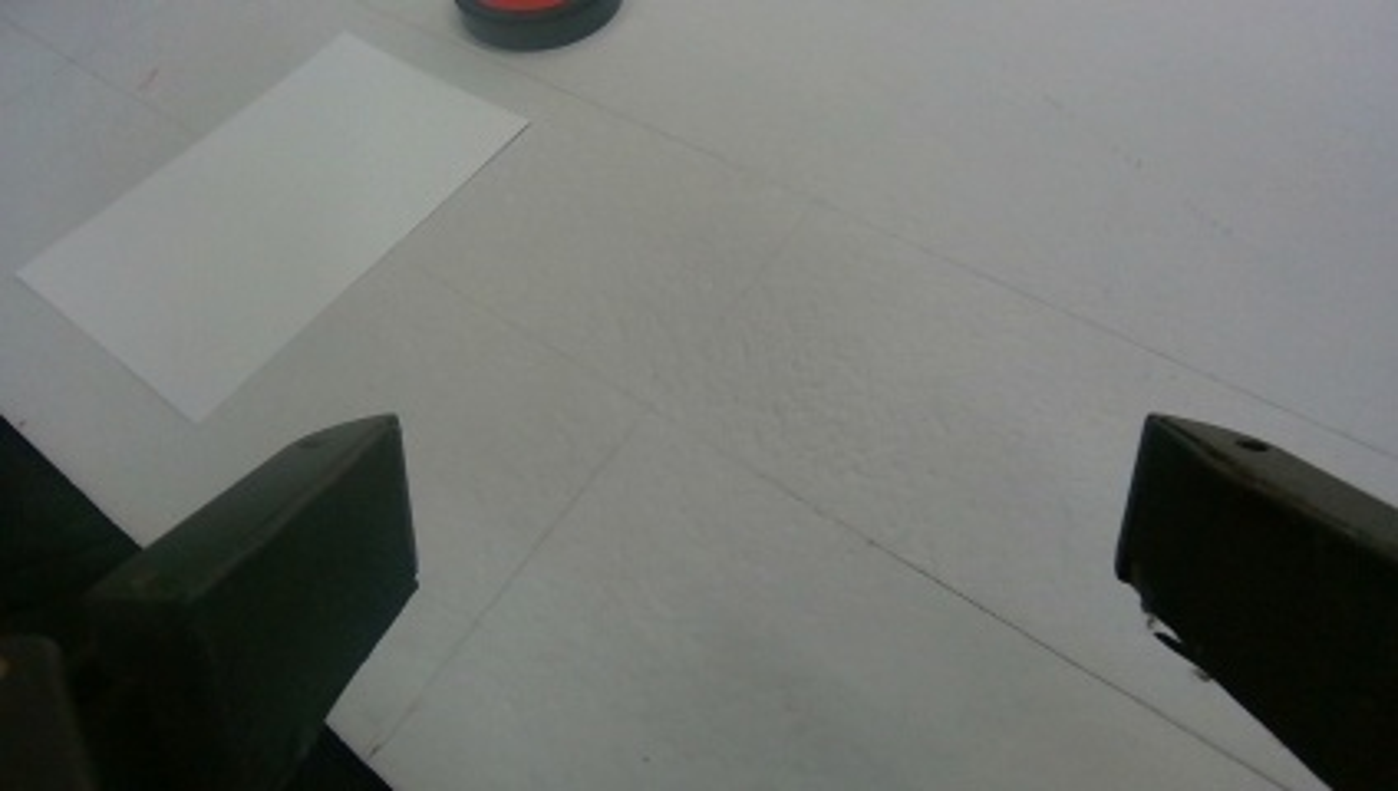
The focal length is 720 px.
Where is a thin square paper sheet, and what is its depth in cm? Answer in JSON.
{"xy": [212, 262], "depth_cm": 23.9}
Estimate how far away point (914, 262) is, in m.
0.221
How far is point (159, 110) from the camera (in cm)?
27.9
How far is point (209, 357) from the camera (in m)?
0.219
